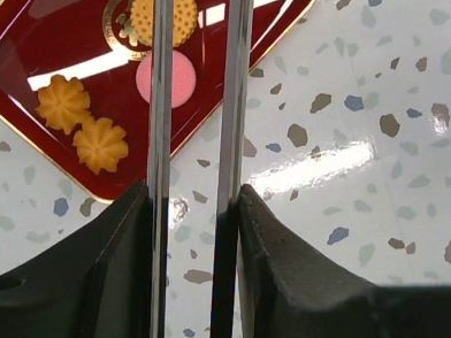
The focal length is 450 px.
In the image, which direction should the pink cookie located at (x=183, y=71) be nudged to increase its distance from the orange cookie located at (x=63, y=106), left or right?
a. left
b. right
b

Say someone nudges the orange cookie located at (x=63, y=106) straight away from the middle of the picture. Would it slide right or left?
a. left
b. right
a

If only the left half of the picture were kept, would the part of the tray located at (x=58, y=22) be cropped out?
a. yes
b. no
b

